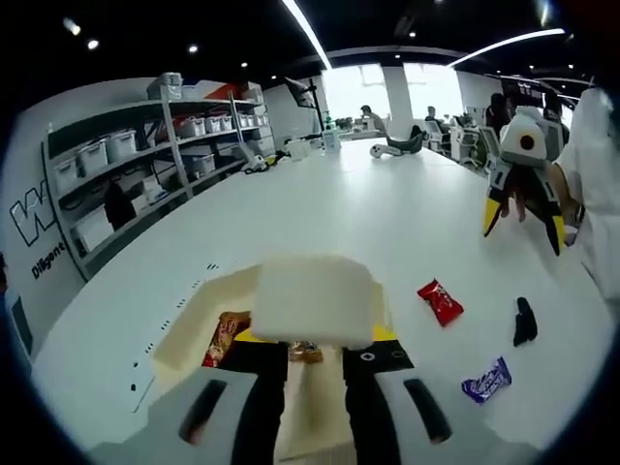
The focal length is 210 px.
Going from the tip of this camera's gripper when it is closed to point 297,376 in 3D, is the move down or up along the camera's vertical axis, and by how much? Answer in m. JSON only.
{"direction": "down", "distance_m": 0.059}

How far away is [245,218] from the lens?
456 mm

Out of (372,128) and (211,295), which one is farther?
(372,128)

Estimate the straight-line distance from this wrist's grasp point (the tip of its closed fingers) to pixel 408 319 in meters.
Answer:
0.096

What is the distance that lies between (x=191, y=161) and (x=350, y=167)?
281.2cm

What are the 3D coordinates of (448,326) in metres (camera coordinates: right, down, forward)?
(0.115, 0.082, 0.135)

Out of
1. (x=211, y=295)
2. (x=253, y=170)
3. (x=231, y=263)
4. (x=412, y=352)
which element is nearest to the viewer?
(x=412, y=352)

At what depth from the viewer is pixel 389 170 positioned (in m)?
0.581

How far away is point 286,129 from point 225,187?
4527mm

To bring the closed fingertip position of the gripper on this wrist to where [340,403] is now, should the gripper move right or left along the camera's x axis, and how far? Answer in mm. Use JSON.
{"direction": "right", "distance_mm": 20}

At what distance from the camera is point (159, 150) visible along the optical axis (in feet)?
5.084

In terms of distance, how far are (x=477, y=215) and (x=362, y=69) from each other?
226.90 inches

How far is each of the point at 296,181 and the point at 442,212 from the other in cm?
47.2

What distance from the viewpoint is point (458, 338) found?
12.2 centimetres

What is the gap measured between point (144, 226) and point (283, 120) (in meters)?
4.174

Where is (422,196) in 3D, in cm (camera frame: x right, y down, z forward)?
(22.2, -7.5, 37.5)

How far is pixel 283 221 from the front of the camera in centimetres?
39.6

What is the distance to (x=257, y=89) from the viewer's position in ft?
11.962

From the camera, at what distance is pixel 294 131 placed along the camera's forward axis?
468.4 cm

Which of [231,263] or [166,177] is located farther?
[166,177]

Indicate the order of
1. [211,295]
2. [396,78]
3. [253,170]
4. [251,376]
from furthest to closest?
1. [396,78]
2. [253,170]
3. [211,295]
4. [251,376]

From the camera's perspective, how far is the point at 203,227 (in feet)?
1.547

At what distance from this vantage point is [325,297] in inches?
3.14

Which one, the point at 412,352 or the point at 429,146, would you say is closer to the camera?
the point at 412,352

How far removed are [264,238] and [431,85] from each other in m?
6.139

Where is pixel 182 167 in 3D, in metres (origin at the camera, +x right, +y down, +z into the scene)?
(-1.415, -0.701, 1.787)

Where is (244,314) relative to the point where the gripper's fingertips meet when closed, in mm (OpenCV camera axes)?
(-67, 31, 59)
